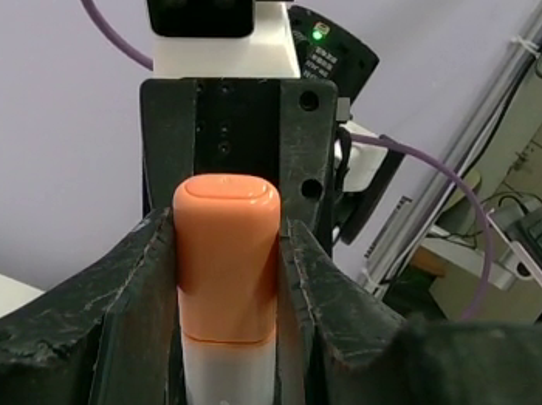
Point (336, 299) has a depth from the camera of 94 mm.
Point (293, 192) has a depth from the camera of 211 mm.
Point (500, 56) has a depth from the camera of 734 mm.
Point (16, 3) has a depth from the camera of 668 mm.
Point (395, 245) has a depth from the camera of 822 mm.
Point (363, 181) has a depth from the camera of 553 mm.
